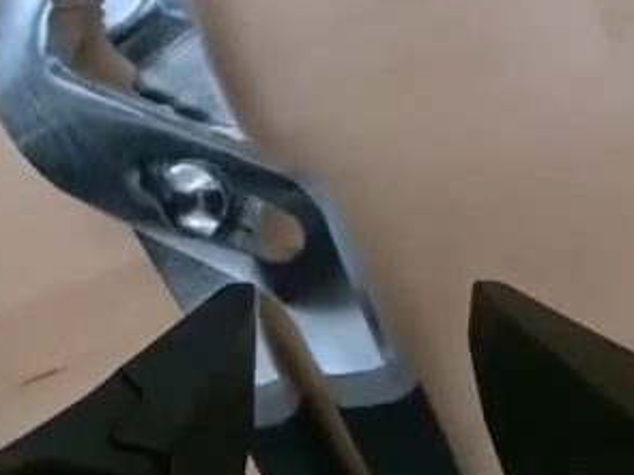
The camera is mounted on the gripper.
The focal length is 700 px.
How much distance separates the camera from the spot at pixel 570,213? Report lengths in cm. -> Around 11.7cm
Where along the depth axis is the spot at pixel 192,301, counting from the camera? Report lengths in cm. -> Around 12.3cm
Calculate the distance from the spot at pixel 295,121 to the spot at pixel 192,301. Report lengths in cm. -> Around 3.7cm
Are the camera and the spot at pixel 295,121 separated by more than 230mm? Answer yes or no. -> No
